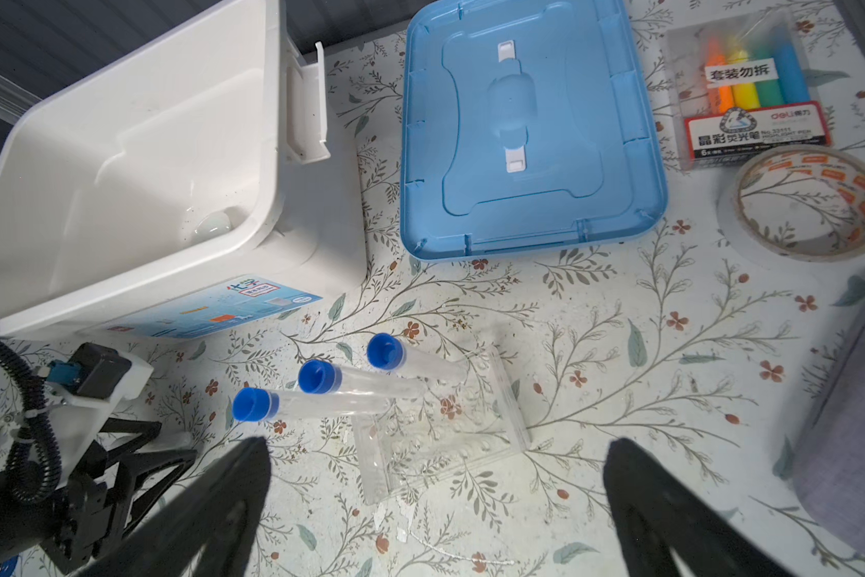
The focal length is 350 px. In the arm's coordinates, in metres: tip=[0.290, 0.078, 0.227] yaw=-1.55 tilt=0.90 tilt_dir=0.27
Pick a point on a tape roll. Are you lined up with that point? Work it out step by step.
Tape roll: at (811, 205)
Spot straight below the gripper: (508, 429)
Gap right in the picture ≈ 0.243 m
Gap up in the picture ≈ 0.146 m
Picture right, in the arm's axes = (cos(yaw), sin(yaw)) = (cos(-1.55), sin(-1.55)) = (0.021, -1.000)
Picture up, in the arm's axes = (-sin(yaw), cos(yaw)) = (1.000, 0.021)
Move = gap right · picture right + gap up · picture up = 0.243 · (0.021, -1.000) + 0.146 · (1.000, 0.021) = (0.151, -0.240) m
Target = tip + move = (0.290, 0.078) + (0.151, -0.240) = (0.441, -0.162) m
Length of the move = √(0.151² + (-0.240)²) = 0.284 m
Lined up (within 0.02 m)? 0.284 ≥ 0.02, so no
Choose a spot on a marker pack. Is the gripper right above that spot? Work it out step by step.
Marker pack: at (753, 93)
Spot straight below the gripper: (508, 429)
Gap right in the picture ≈ 0.225 m
Gap up in the picture ≈ 0.240 m
Picture right, in the arm's axes = (cos(yaw), sin(yaw)) = (cos(-1.55), sin(-1.55)) = (0.021, -1.000)
Picture up, in the arm's axes = (-sin(yaw), cos(yaw)) = (1.000, 0.021)
Move = gap right · picture right + gap up · picture up = 0.225 · (0.021, -1.000) + 0.240 · (1.000, 0.021) = (0.245, -0.220) m
Target = tip + move = (0.290, 0.078) + (0.245, -0.220) = (0.535, -0.142) m
Length of the move = √(0.245² + (-0.220)²) = 0.329 m
Lined up (within 0.02 m)? 0.329 ≥ 0.02, so no
